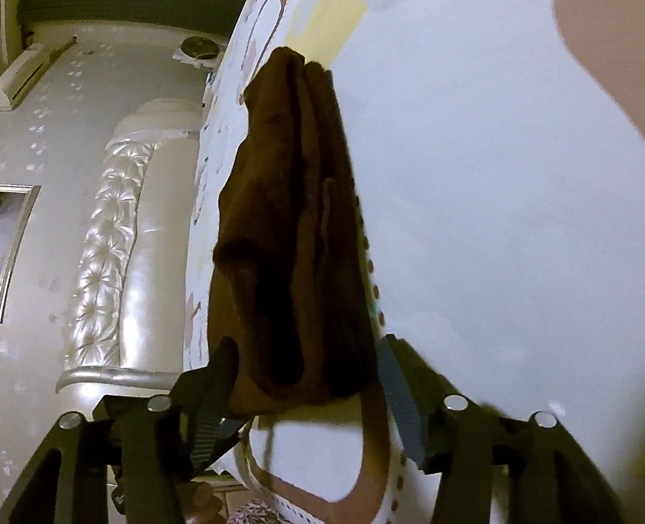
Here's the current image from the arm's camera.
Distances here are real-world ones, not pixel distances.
The Euclidean distance from the point at <444, 383> to the point at <171, 156> measures 166.5 cm.
As for the point at <444, 383> and the point at <268, 41>, the farther away is the point at <268, 41>.
From the viewpoint of this photo, the point at <223, 165> is 64.1 cm away.
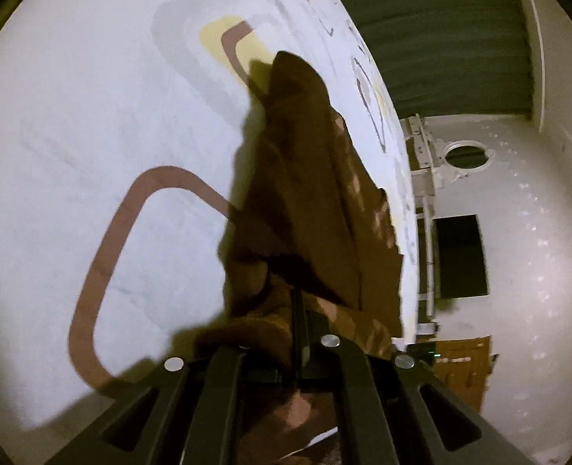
The Euclidean distance from the point at <206, 322> to the point at <146, 201> measures 5.6 cm.
As for the point at <270, 223> and the point at <146, 201>, the farther away is the point at <270, 223>.
From the viewpoint of this photo, the point at <460, 190> is 215.5 cm away.
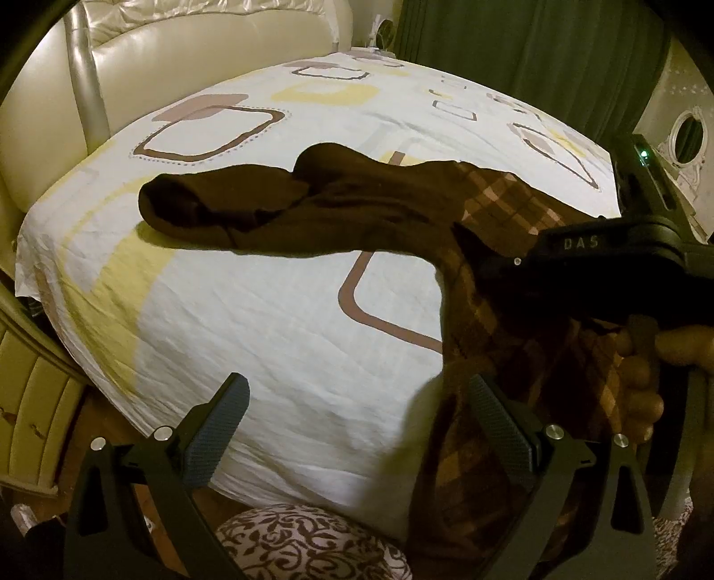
The Euclidean distance from the point at <382, 169> to the point at <321, 256> measures 9.9 cm.
As for the point at <363, 67> and the point at <321, 256>, the farther away is the point at <363, 67>.
From the viewpoint of this photo, the point at <398, 374> is 15.2 cm away.
